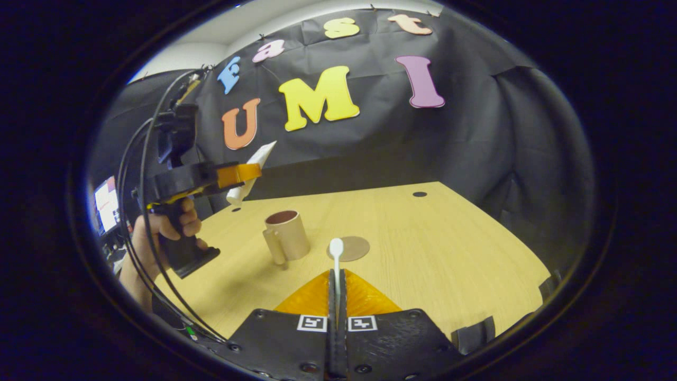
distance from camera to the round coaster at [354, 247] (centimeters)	34.5
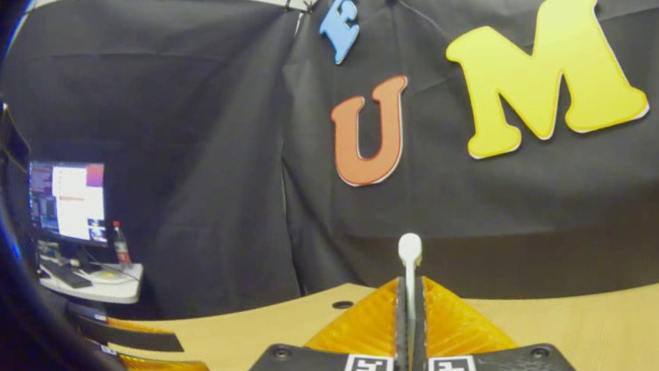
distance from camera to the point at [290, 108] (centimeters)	125.1
